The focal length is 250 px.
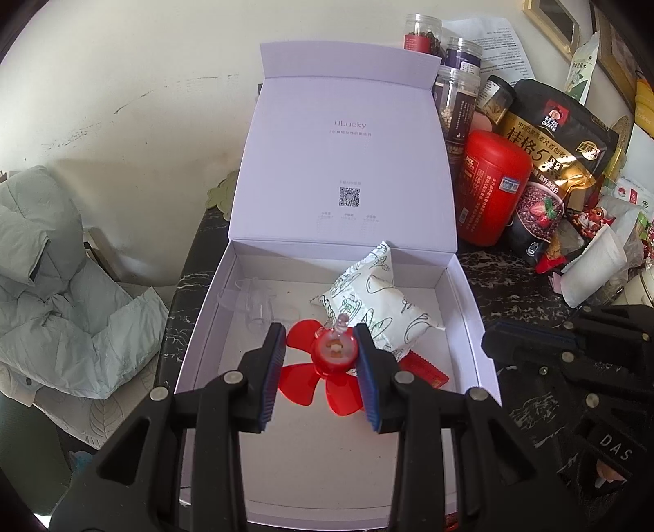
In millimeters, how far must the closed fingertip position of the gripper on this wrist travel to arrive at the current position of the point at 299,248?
115

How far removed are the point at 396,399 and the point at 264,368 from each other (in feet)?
0.154

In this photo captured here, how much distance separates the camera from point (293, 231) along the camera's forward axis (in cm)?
22.8

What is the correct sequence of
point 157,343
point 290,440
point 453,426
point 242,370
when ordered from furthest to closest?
point 157,343 > point 290,440 > point 242,370 > point 453,426

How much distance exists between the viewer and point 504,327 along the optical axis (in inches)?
3.76

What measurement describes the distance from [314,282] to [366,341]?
167 millimetres

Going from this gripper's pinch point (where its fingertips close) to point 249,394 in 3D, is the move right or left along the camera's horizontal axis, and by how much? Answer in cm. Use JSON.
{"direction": "left", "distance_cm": 2.2}

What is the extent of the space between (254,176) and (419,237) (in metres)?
0.173

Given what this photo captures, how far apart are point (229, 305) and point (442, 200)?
0.235 metres

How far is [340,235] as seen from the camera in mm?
227

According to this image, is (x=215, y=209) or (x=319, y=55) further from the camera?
(x=215, y=209)

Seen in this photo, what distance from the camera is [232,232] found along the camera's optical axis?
229 millimetres

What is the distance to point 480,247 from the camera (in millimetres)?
322

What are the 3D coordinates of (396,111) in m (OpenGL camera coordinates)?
(0.091, 0.177, -0.249)

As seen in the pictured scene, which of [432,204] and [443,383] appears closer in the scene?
[443,383]

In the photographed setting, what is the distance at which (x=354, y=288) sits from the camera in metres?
0.198

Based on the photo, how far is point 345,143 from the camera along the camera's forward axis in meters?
0.241

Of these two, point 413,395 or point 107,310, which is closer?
point 413,395

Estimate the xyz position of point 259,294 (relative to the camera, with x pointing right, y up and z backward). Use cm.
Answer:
(-6.1, -3.3, -25.2)

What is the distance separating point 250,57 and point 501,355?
477 millimetres

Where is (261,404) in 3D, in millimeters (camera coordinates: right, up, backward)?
(-18, -45, -69)

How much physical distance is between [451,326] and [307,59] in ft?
1.131

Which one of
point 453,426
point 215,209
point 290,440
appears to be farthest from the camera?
point 215,209

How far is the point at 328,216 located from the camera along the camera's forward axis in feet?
0.751

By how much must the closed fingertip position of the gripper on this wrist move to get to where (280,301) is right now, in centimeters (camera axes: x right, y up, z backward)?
(-3.8, -0.4, -11.7)

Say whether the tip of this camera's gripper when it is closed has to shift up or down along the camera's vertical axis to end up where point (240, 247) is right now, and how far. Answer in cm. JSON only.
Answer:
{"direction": "up", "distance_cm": 4.9}

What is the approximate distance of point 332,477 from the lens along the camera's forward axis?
0.137 metres
